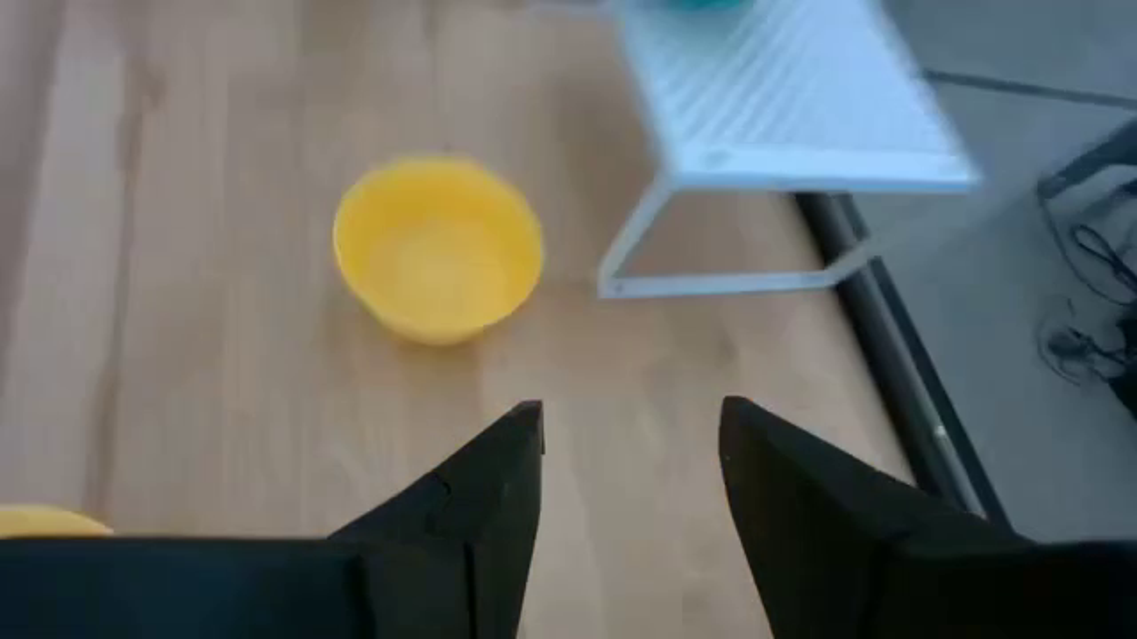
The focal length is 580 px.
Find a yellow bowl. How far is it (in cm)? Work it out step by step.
Location: (439, 251)
Endpoints: (366, 173), (508, 315)
Span in pixels = sqrt((508 - 366)^2 + (315 - 173)^2) = 201 px
True span: about 11.8 cm
Depth = focal length * true span / span in pixels = 580 * 11.8 / 201 = 34.0 cm
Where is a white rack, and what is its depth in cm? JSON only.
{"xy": [782, 107], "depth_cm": 33.0}
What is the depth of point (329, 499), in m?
0.296
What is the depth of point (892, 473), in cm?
41.1
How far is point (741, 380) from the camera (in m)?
0.406
